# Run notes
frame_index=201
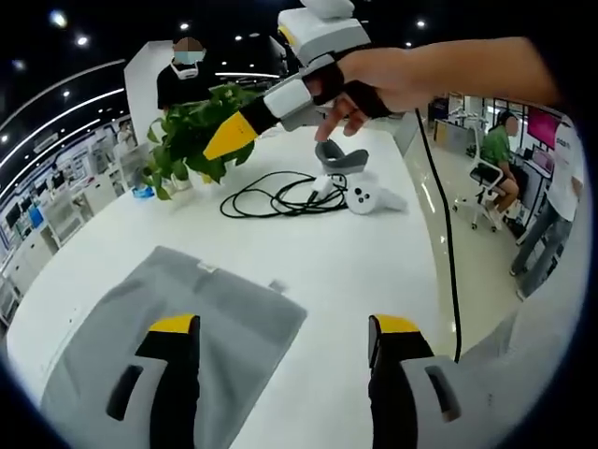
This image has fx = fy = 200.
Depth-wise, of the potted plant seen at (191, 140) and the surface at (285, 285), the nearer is the surface at (285, 285).
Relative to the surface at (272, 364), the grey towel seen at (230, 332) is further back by 3.3 cm.
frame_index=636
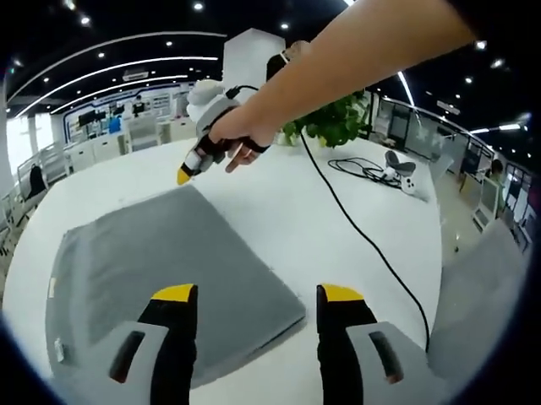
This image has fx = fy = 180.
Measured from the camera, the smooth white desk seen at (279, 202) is 37.2 cm away.
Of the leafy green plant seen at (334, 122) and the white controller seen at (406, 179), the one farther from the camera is the leafy green plant.
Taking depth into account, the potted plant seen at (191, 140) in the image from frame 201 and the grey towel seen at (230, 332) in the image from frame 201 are 42.1 cm apart.
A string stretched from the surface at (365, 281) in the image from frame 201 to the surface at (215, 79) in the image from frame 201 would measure 170.2 cm.
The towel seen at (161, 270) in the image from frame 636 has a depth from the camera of 20.1 cm.
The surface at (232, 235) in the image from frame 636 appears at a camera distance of 27.5 cm.
